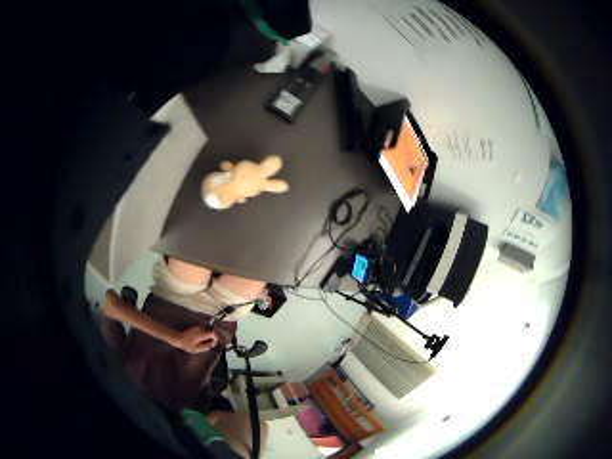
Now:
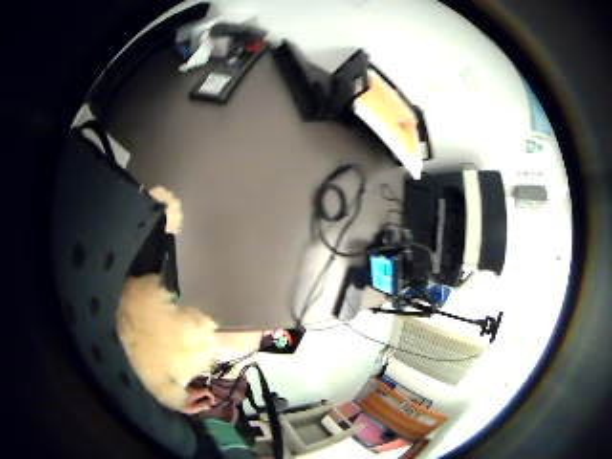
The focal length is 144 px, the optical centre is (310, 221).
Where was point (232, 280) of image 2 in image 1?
[268, 246]
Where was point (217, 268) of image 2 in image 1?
[261, 237]
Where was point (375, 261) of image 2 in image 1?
[358, 258]
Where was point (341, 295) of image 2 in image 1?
[328, 274]
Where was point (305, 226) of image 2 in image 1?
[321, 222]
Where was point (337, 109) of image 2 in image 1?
[367, 148]
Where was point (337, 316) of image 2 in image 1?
[322, 287]
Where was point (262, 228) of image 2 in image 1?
[296, 219]
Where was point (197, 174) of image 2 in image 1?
hidden
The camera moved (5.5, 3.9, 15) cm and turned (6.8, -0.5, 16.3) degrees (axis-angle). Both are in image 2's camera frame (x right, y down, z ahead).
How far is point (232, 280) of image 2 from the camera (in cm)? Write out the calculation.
In image 1: (268, 246)
Lens distortion: too large to triangulate
Depth ≈ 22.3 cm
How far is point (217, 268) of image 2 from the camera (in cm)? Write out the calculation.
In image 1: (261, 237)
Lens distortion: too large to triangulate
Depth ≈ 21.1 cm
